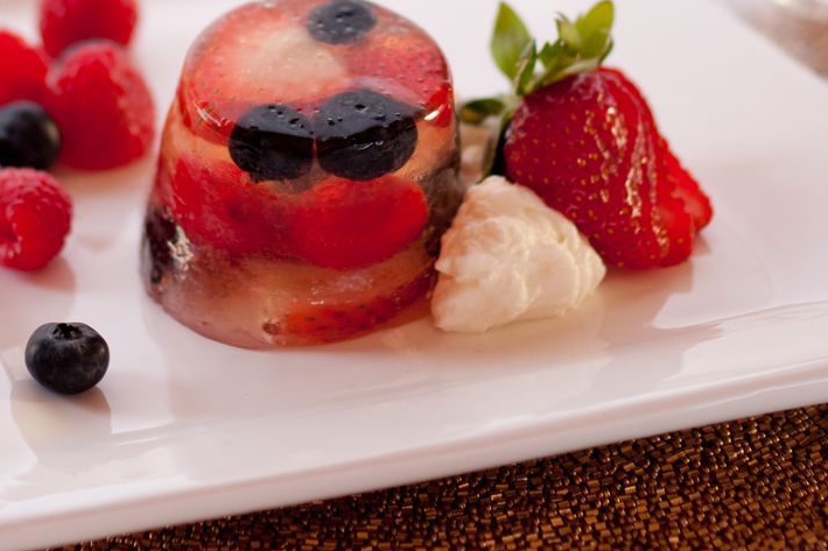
Operator: Compute the depth of the jello dessert at (302, 172) in camera coordinates. Roughly is fine. Write numbers in words.
Robot: Sixty-five centimetres
Operator: Depth reading at the spot at pixel (18, 391)? Roughly is fine. Write numbers in words.
Robot: Sixty-three centimetres
Operator: Depth reading at the raspberry at (102, 106)? Roughly is fine. Write numbers in words.
Robot: Seventy-one centimetres
Operator: Where along the depth axis is the whole strawberry at (590, 141), counting from the camera? Roughly is fine. Write numbers in words.
Robot: Sixty-five centimetres
Operator: Checking: how far is the whipped cream dollop at (510, 261) from the jello dessert at (302, 172)? Roughly is fine. Write numbers in words.
Robot: Five centimetres
